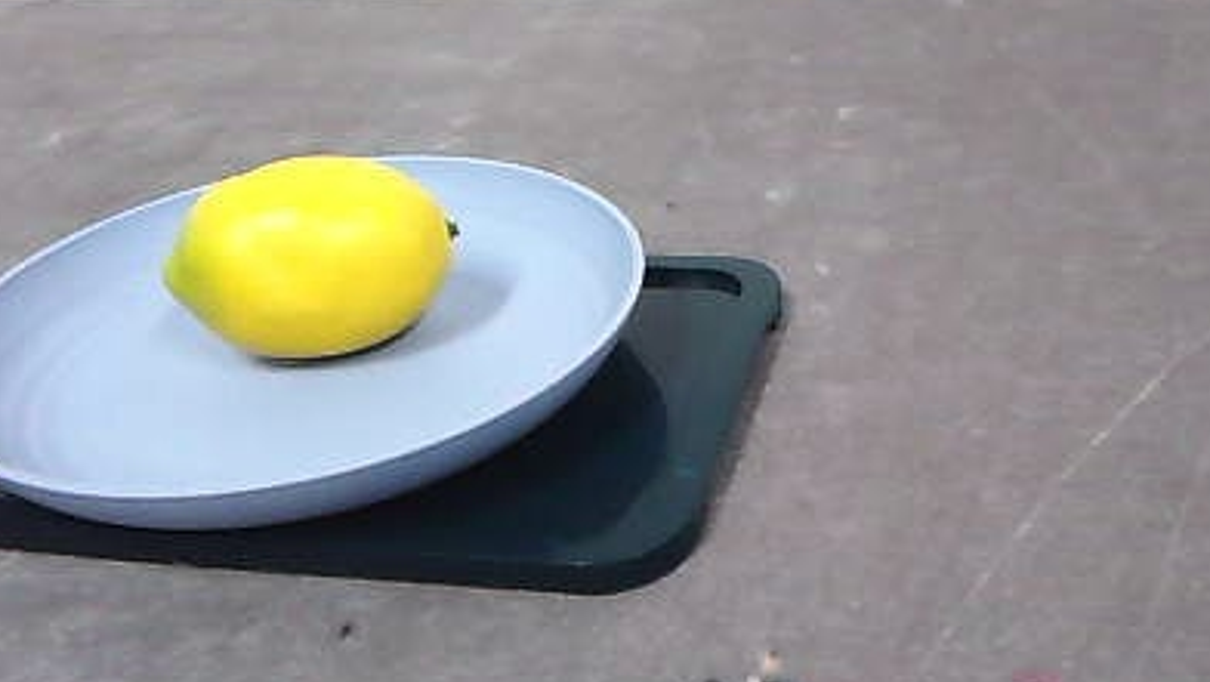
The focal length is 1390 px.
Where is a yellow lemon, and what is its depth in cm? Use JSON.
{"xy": [310, 254], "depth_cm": 38.1}
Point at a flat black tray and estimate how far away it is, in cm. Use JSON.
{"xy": [628, 489], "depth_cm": 35.3}
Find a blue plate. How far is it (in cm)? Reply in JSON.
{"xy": [72, 396], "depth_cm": 40.1}
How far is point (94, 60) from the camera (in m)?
0.70
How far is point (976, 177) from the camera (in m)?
0.51
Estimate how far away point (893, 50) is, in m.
0.63
